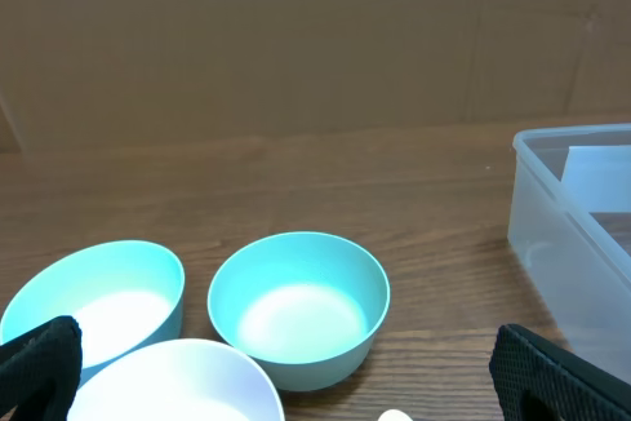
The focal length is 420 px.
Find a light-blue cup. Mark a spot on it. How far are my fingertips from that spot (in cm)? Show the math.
Where the fingertips would meet: at (286, 338), depth ≈ 9.5 cm
Light-blue cup: at (298, 291), depth ≈ 33.2 cm
Forward = object depth - fingertip depth = 33.2 - 9.5 = 23.7 cm
Right of the fingertips ≈ 0.7 cm
Down from the fingertips ≈ 4.6 cm
Total distance = sqrt(forward^2 + right^2 + down^2) = sqrt(23.7^2 + 0.7^2 + 4.6^2) = 24.2 cm
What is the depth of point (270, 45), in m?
0.549
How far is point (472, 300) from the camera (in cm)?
31.8
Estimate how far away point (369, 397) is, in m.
0.256
